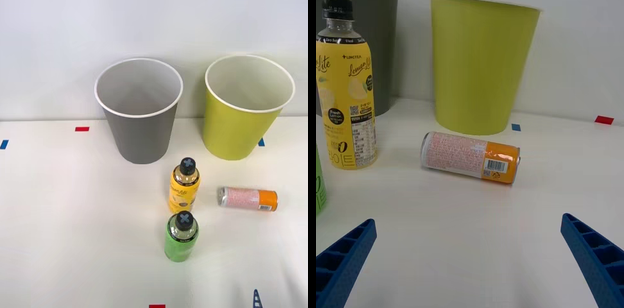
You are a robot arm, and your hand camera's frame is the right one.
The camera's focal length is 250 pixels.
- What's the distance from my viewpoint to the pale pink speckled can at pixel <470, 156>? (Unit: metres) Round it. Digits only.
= 0.34
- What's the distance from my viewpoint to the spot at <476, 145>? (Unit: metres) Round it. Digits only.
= 0.34
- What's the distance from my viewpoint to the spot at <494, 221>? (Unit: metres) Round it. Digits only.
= 0.29
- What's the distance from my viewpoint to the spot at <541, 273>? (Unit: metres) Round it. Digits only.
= 0.24
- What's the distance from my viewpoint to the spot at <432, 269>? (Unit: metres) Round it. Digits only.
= 0.23
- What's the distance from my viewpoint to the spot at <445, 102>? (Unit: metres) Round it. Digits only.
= 0.48
